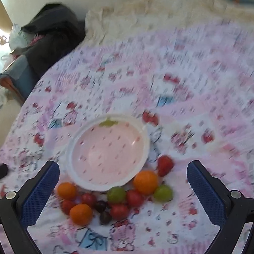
[request] Can you tell how far the bedspread located at (205, 91) is from the camera, in centimetres?
[reply] about 35.8 centimeters
[request] At what distance from the camera does pixel (118, 228) appear, in centimetres?
[reply] about 22.5 centimeters
[request] Does pixel (152, 202) lie beyond 39 centimeters of the camera?
[reply] no
[request] What is the depth value of the cream fluffy blanket located at (180, 8), in centimetres?
[reply] about 93.9 centimeters
[request] i need the depth for pixel (59, 193)
(Unit: centimetres)
[reply] about 27.5 centimeters
[request] Pixel (212, 28) or pixel (117, 152): which one is farther away from the camera?
[reply] pixel (212, 28)
[request] Please tell me whether pixel (65, 31) or pixel (198, 46) is farther from the camera.
[reply] pixel (65, 31)
[request] Now find how far pixel (152, 202) is from the bedspread located at (205, 91). (Unit: centimetres)
[reply] about 29.3 centimeters
